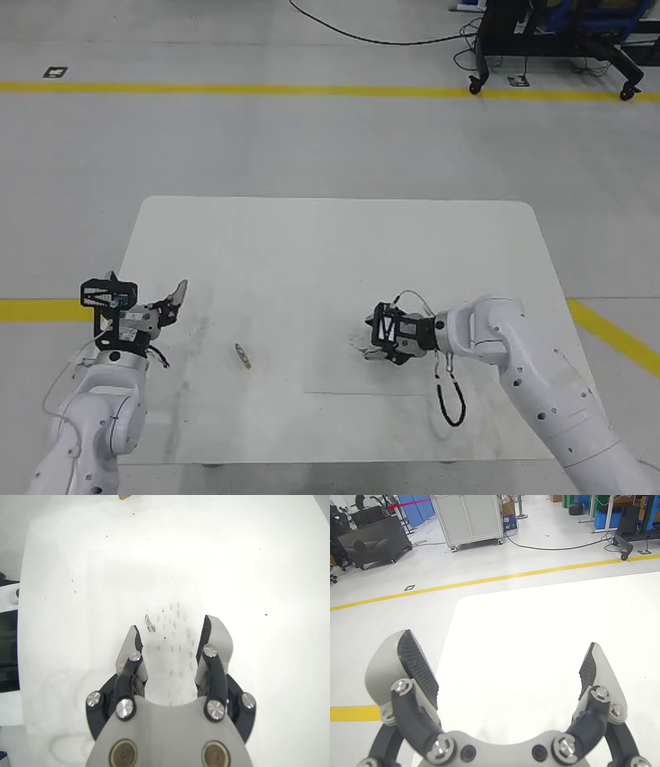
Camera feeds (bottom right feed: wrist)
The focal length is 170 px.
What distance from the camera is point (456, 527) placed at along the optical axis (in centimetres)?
292.8

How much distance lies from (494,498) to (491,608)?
113.76 inches

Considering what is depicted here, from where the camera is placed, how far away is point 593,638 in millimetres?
294

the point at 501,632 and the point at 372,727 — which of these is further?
the point at 372,727

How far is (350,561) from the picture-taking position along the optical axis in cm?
422.3

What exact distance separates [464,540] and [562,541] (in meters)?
1.682

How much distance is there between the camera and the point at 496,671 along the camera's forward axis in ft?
0.960

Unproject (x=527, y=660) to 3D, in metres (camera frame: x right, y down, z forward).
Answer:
(0.057, 0.053, 0.295)

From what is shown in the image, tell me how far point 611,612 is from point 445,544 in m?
4.086

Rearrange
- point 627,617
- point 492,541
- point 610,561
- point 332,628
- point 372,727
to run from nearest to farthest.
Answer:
point 627,617
point 372,727
point 610,561
point 332,628
point 492,541

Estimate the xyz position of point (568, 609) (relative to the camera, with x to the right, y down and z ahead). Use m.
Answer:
(0.162, -0.046, 0.361)

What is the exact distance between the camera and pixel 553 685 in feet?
0.825

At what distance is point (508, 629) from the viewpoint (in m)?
0.359

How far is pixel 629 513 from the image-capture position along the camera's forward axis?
1750 millimetres

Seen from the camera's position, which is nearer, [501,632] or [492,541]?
[501,632]

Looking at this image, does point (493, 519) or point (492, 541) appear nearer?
point (493, 519)

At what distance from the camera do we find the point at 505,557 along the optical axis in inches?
100.94

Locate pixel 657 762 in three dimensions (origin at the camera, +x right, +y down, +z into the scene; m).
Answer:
(0.183, 0.149, 0.155)

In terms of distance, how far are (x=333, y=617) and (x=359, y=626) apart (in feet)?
2.605

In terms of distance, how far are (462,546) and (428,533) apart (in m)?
2.156

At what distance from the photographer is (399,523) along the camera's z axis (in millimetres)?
3749

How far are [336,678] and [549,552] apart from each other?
2870 millimetres

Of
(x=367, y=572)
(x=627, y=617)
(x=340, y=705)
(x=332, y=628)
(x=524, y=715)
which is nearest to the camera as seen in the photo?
(x=524, y=715)
